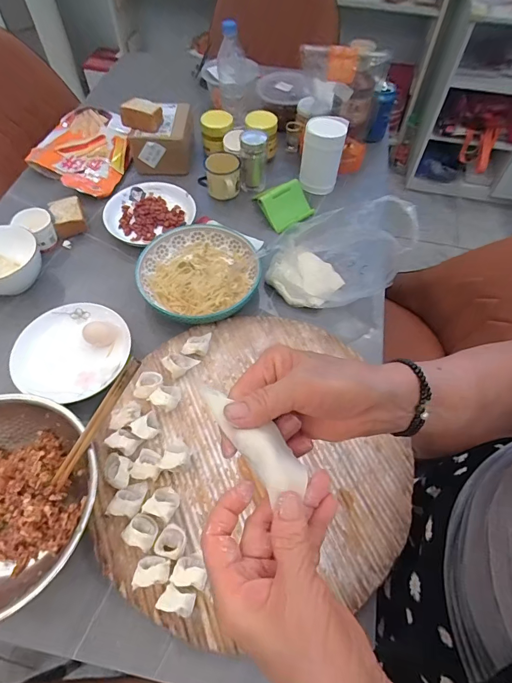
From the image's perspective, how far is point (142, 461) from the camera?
0.504 m

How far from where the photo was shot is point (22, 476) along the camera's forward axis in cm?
49.2

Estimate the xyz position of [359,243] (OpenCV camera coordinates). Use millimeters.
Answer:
(183, -173, 689)

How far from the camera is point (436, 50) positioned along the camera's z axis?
202.1 cm

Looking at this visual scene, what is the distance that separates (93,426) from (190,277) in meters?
0.323

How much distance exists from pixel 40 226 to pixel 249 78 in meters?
0.687

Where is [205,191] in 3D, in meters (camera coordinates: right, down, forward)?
(-0.109, -0.320, 0.838)

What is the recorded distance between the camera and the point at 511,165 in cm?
187.2

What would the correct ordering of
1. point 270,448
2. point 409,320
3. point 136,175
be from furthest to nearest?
point 409,320
point 136,175
point 270,448

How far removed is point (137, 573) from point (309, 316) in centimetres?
45.3

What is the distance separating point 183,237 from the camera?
73.9cm

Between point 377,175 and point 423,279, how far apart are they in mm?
275

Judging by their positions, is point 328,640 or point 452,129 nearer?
point 328,640

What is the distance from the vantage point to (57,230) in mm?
751

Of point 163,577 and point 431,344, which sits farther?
point 431,344

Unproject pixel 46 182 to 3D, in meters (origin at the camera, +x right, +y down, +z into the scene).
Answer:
(-0.457, -0.346, 0.853)

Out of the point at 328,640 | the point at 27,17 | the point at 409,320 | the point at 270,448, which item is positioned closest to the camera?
the point at 328,640

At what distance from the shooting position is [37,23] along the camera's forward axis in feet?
6.034

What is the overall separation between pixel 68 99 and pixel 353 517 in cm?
134.3

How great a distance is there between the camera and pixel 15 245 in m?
0.714

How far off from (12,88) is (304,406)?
130.6 centimetres

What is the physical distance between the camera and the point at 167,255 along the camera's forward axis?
28.57 inches

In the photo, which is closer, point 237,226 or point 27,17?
point 237,226
